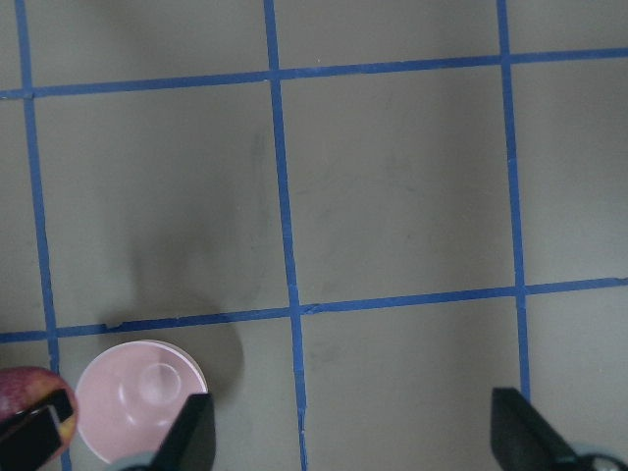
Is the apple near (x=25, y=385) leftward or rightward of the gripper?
Left
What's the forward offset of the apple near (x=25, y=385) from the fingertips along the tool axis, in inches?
6.5 inches
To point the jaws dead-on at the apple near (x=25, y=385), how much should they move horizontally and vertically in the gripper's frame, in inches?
9.0 inches left / 2.7 inches down
